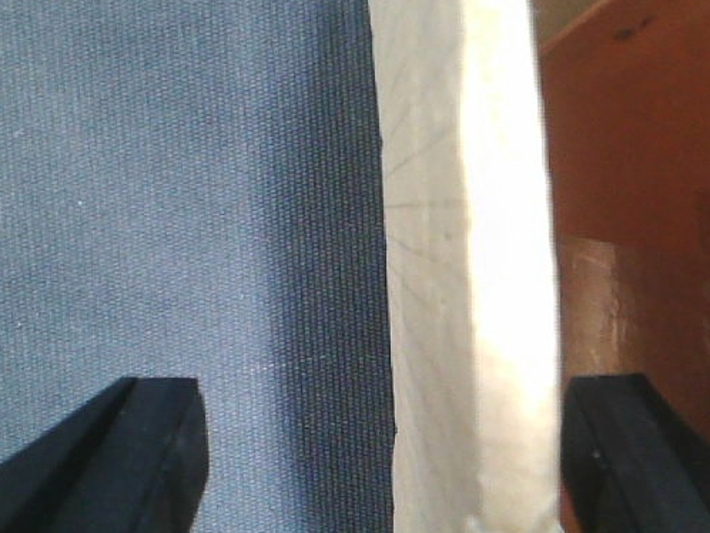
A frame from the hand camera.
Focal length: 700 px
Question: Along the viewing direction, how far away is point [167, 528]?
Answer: about 0.095 m

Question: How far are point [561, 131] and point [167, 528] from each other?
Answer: about 0.141 m

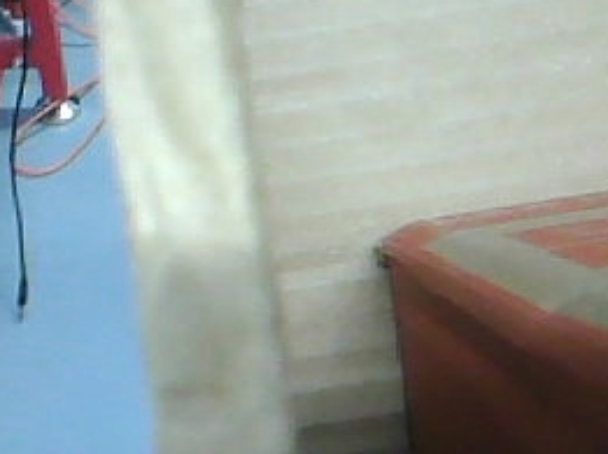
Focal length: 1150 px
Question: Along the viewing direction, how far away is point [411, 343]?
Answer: about 0.254 m

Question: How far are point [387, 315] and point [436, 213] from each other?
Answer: about 0.027 m

